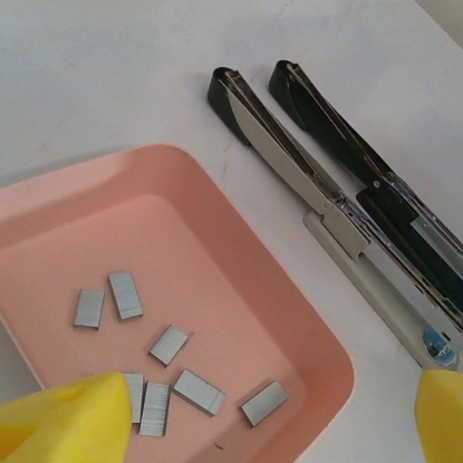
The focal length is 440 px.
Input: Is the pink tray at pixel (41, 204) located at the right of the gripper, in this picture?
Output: no
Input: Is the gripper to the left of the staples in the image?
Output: no
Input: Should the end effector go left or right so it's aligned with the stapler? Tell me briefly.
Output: Right, that's it.
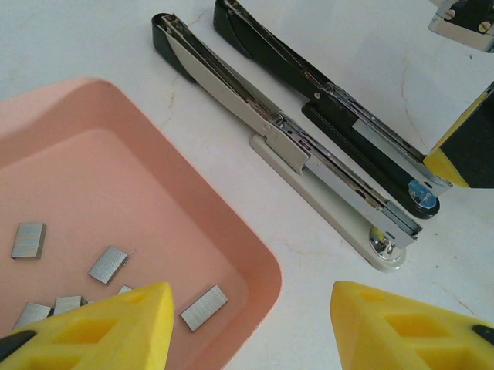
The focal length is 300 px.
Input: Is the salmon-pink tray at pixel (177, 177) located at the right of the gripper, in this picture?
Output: no
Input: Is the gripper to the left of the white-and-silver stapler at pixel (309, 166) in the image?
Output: yes
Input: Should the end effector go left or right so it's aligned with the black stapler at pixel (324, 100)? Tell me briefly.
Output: Right, that's it.
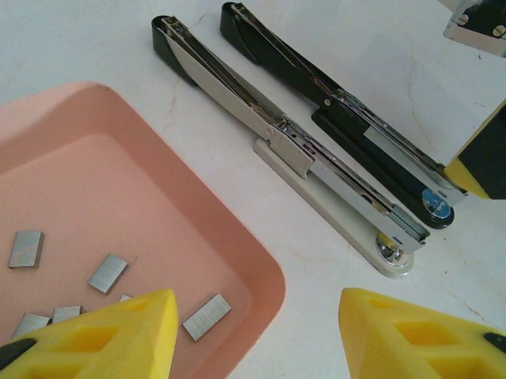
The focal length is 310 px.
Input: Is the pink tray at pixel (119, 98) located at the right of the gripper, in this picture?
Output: no
